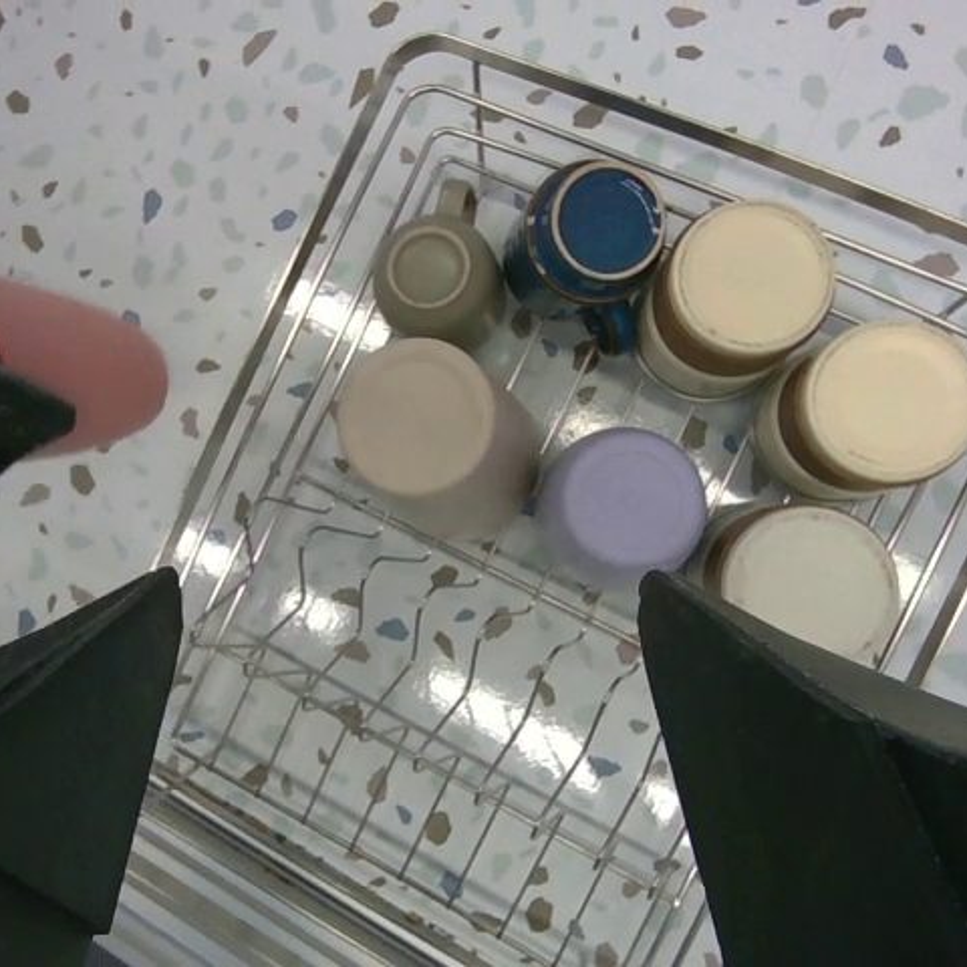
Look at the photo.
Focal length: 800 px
**lateral delta fingertips to the dish rack at (420, 708)
Report lengths in mm.**
right: 4

**What's the remaining forward stroke to the dish rack at (420, 708) (mm)?**
113

